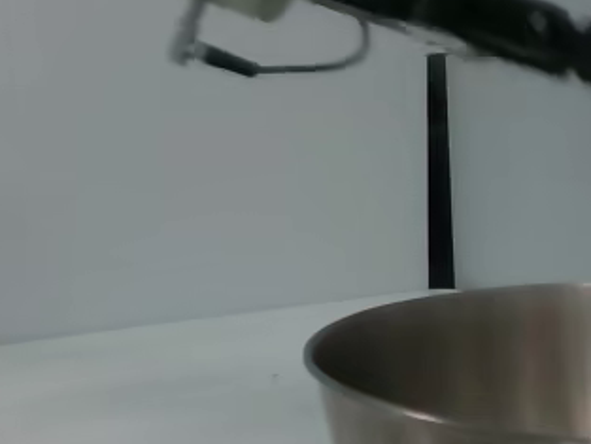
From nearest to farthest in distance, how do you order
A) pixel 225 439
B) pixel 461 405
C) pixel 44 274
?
1. pixel 461 405
2. pixel 225 439
3. pixel 44 274

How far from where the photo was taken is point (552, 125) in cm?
90.9

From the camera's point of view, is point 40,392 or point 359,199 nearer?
point 40,392

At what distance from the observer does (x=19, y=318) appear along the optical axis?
0.847 metres

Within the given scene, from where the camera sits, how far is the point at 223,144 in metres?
0.909

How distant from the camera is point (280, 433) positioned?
0.623 m

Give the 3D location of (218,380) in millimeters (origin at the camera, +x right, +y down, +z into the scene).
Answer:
(-50, 102, 733)

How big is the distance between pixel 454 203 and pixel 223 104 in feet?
0.818

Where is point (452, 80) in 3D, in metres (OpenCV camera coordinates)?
(0.138, -0.125, 1.008)

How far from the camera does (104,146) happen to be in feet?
2.823

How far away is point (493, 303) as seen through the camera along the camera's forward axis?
48.2 centimetres

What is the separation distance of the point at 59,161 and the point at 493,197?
14.62 inches

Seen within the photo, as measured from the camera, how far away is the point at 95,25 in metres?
0.844

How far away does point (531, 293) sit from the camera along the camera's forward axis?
0.485m

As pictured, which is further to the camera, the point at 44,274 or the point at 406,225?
the point at 406,225

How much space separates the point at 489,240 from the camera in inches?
39.06

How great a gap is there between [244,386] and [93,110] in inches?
10.13

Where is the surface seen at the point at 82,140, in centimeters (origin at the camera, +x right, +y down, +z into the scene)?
(-15.9, -6.0, 85.0)

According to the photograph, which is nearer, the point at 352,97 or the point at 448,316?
the point at 448,316

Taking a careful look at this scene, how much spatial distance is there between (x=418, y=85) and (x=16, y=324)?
0.399 meters

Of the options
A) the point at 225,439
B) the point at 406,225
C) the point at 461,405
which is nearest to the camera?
the point at 461,405

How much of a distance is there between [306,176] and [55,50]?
23.7 cm

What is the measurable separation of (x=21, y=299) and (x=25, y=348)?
0.037 metres
